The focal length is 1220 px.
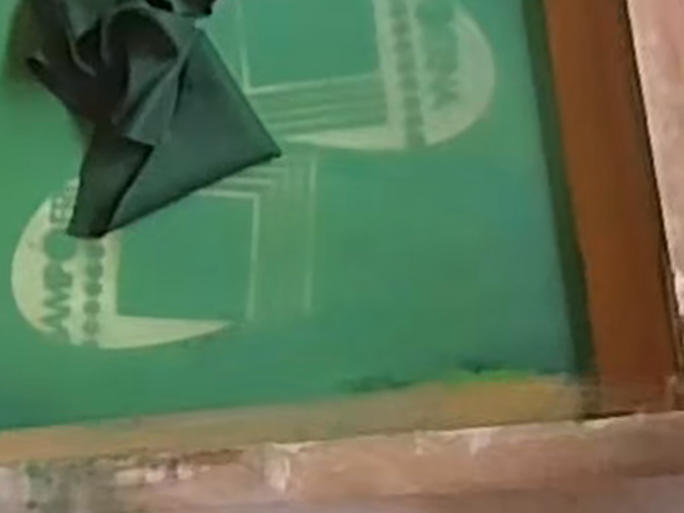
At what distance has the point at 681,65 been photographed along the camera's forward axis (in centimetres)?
61.6

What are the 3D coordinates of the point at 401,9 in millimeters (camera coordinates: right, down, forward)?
(31, -132, 668)

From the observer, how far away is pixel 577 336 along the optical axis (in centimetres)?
64.0

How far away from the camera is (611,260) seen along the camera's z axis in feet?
2.10

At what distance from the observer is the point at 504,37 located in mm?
666

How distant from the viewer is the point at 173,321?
64.3 cm

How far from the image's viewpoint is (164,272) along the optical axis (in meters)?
0.65

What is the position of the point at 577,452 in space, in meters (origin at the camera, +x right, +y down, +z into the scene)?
(0.108, 0.092, 0.592)

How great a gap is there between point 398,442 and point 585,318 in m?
0.12

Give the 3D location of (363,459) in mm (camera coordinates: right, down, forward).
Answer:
(10, 97, 593)

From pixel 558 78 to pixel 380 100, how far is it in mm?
92

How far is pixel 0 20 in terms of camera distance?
2.183 ft

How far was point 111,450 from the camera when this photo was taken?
1.980ft

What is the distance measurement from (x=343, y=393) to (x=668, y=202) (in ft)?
0.60

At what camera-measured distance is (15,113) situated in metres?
0.66

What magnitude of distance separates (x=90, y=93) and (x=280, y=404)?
19.3 centimetres

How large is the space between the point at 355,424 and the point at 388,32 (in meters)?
0.21

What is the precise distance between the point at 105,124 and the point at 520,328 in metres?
0.24
